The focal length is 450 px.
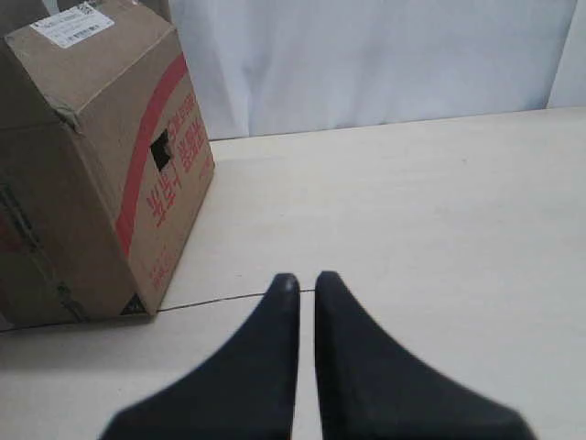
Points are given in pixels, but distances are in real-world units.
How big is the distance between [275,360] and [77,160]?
0.26 m

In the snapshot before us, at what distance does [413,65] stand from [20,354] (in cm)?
56.4

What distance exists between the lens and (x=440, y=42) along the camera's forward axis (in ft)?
2.03

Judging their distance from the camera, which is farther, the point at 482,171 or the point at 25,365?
the point at 482,171

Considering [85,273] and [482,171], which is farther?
[482,171]

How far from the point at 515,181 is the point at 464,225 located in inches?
4.32

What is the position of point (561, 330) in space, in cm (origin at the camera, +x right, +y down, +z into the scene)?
(19.3, 9.2, 32.6)

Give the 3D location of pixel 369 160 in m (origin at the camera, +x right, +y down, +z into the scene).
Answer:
(0.099, -0.052, 0.575)

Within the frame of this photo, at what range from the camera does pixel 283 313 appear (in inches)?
3.65

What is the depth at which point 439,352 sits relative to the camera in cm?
31.9

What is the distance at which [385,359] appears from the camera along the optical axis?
0.245ft

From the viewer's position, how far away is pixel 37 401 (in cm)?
31.6

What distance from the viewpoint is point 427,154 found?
0.57 meters

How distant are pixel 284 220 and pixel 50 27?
268mm

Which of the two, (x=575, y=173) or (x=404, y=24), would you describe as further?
(x=404, y=24)

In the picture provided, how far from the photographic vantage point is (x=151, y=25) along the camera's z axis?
43.7 centimetres

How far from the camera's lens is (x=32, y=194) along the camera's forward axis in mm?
308

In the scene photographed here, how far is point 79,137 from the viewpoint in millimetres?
287

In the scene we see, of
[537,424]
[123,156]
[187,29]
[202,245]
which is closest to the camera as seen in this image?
[537,424]

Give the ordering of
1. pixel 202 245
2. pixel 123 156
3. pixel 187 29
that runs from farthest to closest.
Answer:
pixel 187 29 → pixel 202 245 → pixel 123 156

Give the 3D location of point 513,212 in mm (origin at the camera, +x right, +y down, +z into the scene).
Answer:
(220, 10, 453)

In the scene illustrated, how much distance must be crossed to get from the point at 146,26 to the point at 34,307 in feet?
0.88

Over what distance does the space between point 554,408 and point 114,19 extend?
1.480ft
